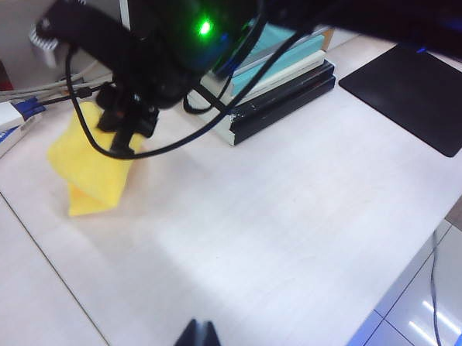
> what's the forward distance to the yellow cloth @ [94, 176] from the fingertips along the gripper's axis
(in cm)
31.9cm
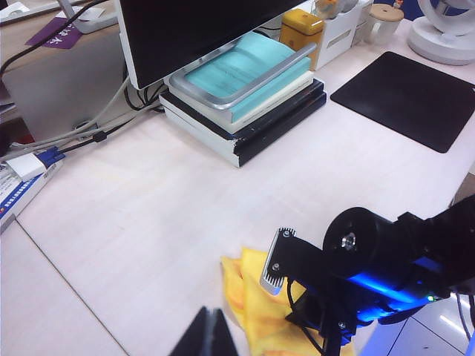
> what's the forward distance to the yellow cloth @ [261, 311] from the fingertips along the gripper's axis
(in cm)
23.3cm
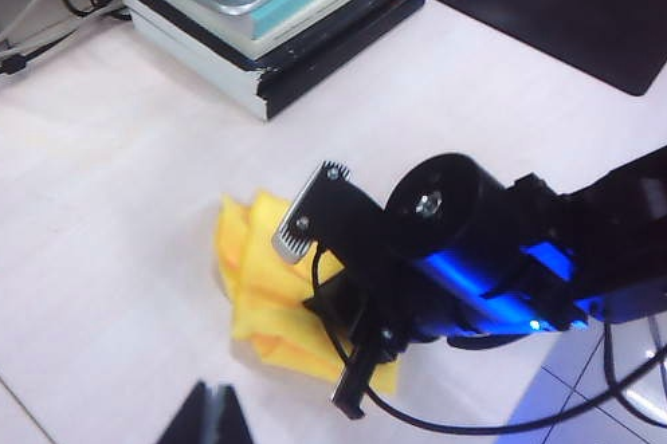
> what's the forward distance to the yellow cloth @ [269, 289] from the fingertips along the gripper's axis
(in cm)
29.8cm
